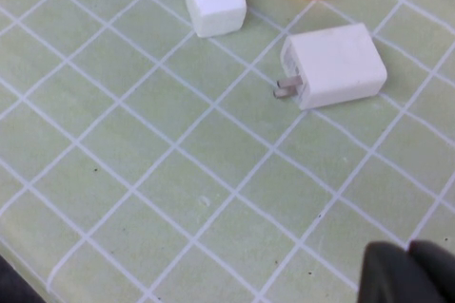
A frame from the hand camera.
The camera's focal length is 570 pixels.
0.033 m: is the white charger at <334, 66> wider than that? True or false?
True.

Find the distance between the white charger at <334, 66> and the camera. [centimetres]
Depth: 36.9 cm.

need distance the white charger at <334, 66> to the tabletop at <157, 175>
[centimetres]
Somewhere around 13.3 cm.

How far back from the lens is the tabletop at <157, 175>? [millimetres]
It's 361 mm away.

